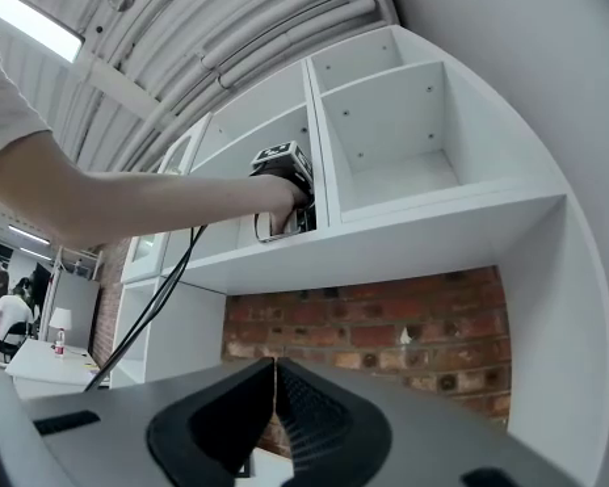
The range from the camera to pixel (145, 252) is 46.6 centimetres.
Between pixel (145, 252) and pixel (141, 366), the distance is 34.2 centimetres.
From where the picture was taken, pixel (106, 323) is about 124.5 centimetres away.
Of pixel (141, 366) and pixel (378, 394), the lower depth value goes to pixel (378, 394).
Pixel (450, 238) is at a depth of 23.8 centimetres.
